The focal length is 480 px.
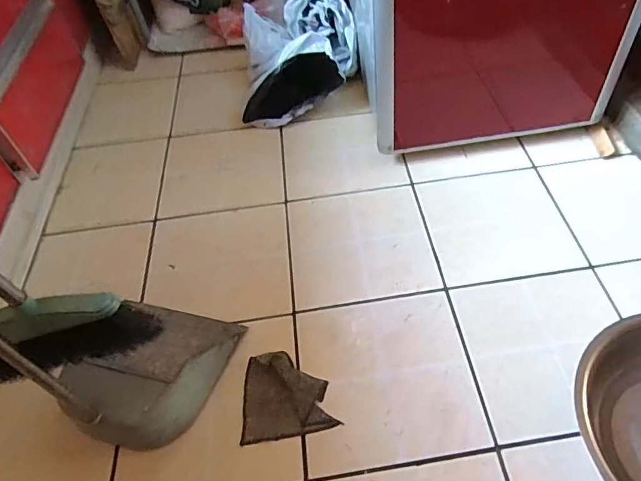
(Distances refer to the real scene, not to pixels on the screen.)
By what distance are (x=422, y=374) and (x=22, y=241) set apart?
870 millimetres

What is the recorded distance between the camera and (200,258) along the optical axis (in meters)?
1.04

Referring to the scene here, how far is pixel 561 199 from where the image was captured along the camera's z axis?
1.03m

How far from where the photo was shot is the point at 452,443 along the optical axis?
74.1 cm

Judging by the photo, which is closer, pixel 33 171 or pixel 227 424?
pixel 227 424

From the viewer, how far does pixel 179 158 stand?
1.25m

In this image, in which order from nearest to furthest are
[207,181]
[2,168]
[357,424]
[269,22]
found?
1. [357,424]
2. [2,168]
3. [207,181]
4. [269,22]

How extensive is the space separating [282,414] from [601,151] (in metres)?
0.94

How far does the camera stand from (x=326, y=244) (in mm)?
1024

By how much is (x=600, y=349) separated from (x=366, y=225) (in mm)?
511

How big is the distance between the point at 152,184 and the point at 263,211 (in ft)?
0.98

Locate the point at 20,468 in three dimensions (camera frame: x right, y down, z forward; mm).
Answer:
(-506, 387, 854)

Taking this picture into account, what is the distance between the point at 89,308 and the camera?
1.938ft

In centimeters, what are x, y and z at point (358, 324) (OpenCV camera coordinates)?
(7.2, 15.8, 89.0)

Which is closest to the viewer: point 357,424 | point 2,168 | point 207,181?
point 357,424

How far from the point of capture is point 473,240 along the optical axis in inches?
38.50

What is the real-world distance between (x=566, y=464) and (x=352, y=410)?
1.115 feet

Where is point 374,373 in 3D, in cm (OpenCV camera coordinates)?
(9.7, 23.2, 82.4)

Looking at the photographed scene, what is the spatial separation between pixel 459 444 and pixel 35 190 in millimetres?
1049

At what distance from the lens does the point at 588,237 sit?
96.8 centimetres

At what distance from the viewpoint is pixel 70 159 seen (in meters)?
1.26

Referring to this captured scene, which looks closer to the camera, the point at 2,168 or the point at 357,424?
the point at 357,424

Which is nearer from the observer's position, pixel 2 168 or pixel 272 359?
pixel 272 359
